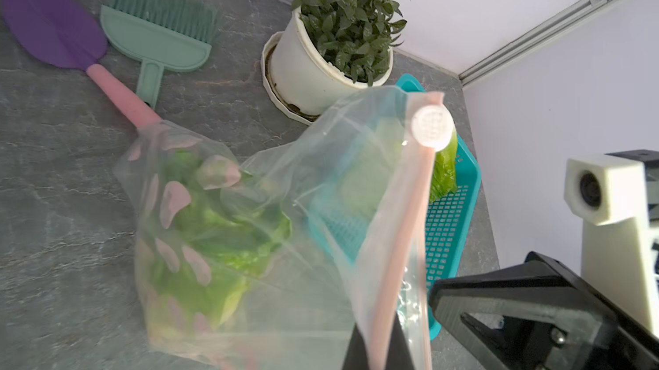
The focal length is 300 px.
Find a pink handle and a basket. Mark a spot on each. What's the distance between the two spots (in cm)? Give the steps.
Pink handle: pixel (125, 100), depth ≈ 33.3 cm
Basket: pixel (449, 212), depth ≈ 57.6 cm
Offset in the image plane ≈ 45.7 cm
Depth offset = 57.6 - 33.3 = 24.3 cm
Distance = sqrt(offset in the image plane^2 + depth offset^2) = sqrt(45.7^2 + 24.3^2) = 51.8 cm
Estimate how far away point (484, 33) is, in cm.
76.7
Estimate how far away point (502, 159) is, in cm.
83.6
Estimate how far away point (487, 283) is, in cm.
15.0
